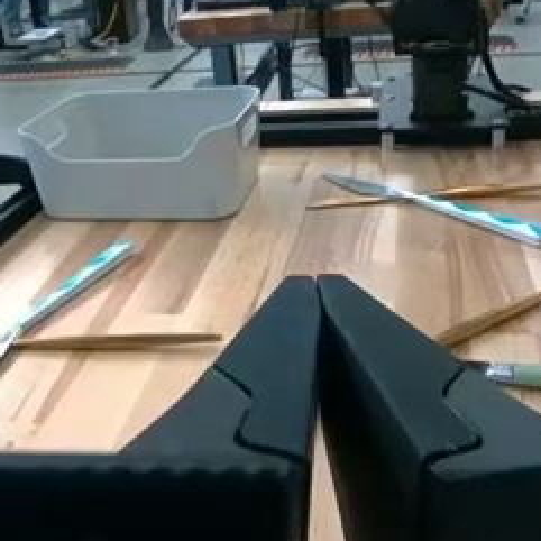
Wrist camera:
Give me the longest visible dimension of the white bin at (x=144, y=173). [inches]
About 7.8 inches.
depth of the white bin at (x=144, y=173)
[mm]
Approximately 603 millimetres.
